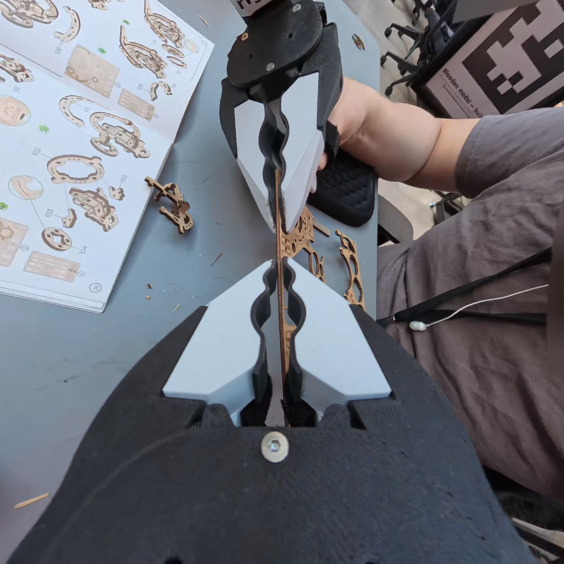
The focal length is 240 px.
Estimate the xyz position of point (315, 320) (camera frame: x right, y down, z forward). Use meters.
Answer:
(0.012, 0.014, 0.088)

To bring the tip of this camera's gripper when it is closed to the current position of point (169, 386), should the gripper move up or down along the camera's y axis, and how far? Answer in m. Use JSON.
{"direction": "down", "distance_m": 0.044}

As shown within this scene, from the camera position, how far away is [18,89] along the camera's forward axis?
0.485 ft

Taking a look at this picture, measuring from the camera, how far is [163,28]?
228mm

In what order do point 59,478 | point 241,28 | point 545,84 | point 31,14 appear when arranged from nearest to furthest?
point 59,478, point 31,14, point 241,28, point 545,84

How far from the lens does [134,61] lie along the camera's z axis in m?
0.20

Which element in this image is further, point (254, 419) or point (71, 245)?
point (254, 419)

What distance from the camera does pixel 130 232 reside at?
168 mm

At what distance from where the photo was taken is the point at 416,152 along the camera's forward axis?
32.0 centimetres

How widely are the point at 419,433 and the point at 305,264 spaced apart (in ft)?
0.69

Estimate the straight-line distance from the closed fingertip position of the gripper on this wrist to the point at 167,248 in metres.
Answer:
0.10

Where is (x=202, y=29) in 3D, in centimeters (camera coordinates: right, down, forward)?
(-8.6, -27.3, 25.6)

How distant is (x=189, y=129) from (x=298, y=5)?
0.405 feet

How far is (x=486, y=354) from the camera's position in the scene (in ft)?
0.85

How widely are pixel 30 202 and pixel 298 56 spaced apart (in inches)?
7.51

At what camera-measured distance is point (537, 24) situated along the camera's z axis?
441 mm

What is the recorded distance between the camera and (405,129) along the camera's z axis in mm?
295

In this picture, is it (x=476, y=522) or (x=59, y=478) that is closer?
(x=476, y=522)

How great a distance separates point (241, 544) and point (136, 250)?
0.600 feet

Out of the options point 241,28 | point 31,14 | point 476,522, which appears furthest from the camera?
point 241,28

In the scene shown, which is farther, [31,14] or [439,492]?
[31,14]

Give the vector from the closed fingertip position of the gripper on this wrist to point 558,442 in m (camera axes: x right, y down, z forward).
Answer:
(0.243, 0.155, 0.055)

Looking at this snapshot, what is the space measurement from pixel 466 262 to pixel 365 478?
337mm

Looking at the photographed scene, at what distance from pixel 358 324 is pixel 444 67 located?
0.77 m

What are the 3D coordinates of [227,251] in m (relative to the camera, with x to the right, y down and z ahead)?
(-0.049, -0.027, 0.214)

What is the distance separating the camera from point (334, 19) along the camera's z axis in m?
0.42

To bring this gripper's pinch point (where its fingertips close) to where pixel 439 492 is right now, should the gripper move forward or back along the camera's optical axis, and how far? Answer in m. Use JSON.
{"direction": "back", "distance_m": 0.109}
